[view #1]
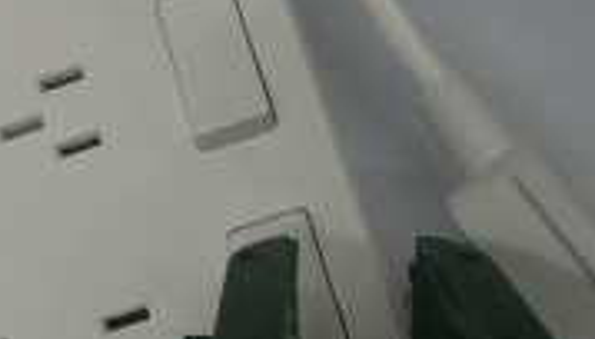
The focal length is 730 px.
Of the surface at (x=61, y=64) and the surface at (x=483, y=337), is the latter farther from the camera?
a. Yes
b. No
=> b
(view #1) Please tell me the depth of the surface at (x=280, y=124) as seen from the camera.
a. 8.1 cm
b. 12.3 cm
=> b
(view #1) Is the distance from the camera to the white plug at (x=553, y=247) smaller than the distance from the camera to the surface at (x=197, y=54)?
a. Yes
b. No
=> a
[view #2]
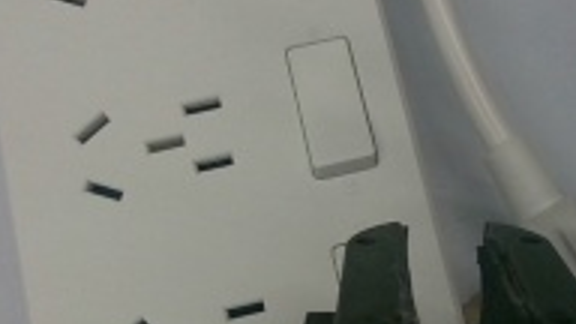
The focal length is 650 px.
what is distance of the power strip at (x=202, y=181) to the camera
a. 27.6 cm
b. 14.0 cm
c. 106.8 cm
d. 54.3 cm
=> b
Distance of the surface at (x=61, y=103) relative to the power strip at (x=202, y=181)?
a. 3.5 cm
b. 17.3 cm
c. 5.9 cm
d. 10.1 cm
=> a
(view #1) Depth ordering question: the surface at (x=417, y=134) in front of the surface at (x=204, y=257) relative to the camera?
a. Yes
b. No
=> b
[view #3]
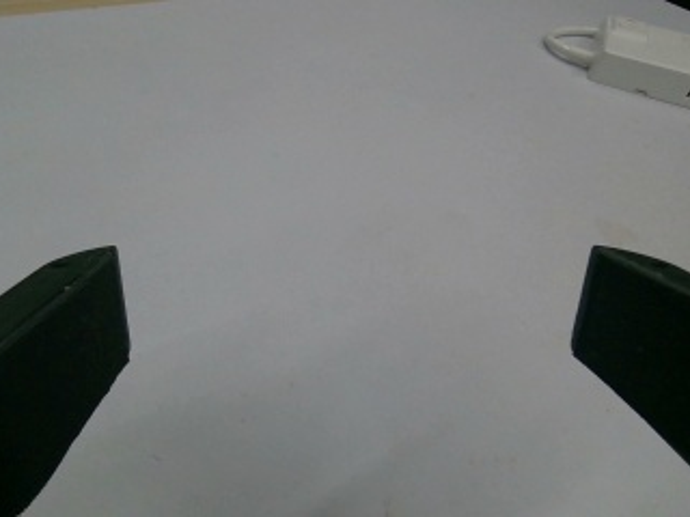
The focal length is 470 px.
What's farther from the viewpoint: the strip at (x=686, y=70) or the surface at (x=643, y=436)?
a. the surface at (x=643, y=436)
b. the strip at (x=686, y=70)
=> b
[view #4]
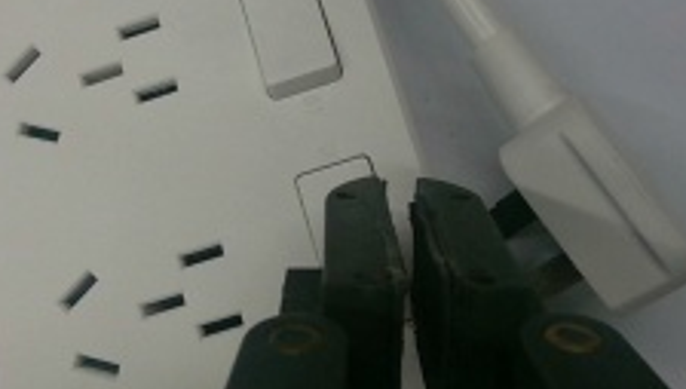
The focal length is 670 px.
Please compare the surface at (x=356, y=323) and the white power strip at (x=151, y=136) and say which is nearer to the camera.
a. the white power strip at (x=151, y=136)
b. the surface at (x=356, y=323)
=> b
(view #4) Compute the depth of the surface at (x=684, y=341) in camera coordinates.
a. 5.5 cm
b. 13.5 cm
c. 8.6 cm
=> b
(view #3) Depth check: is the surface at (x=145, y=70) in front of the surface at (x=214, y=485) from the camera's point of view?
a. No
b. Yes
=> a
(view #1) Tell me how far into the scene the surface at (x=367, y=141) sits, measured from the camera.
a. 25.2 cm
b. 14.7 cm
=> b
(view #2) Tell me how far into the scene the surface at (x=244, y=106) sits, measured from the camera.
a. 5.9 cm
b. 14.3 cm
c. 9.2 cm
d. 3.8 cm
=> b
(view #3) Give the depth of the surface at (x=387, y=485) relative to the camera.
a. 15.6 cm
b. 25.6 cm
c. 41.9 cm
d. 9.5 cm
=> a
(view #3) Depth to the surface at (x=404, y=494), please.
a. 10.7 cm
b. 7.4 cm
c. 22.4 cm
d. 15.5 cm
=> d
